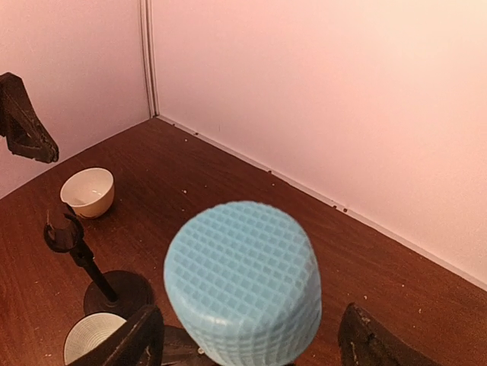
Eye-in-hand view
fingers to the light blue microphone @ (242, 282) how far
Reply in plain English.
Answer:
The light blue microphone @ (242, 282) is 5.2 centimetres away.
